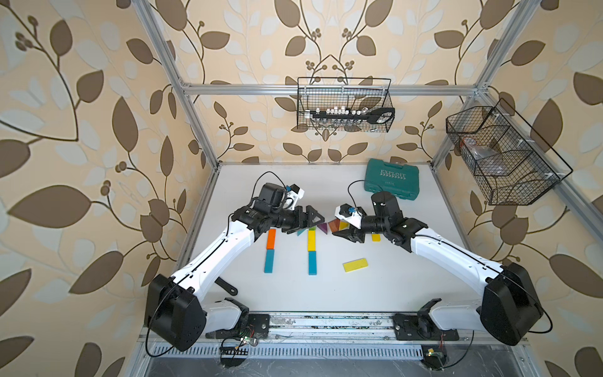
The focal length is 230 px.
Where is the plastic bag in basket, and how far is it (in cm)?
(486, 160), 71.2 cm
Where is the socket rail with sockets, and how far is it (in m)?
(338, 115), 0.836 m
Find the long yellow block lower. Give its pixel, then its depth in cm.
(356, 264), 89.1 cm
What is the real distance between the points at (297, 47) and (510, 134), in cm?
77.8
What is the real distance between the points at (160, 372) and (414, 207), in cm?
110.1
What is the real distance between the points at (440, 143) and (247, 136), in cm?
96.3
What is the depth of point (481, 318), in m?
0.460
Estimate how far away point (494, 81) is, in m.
0.883
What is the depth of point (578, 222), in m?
0.569
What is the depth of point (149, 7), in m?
0.745
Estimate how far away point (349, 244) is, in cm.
74.9
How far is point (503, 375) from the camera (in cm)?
67.5
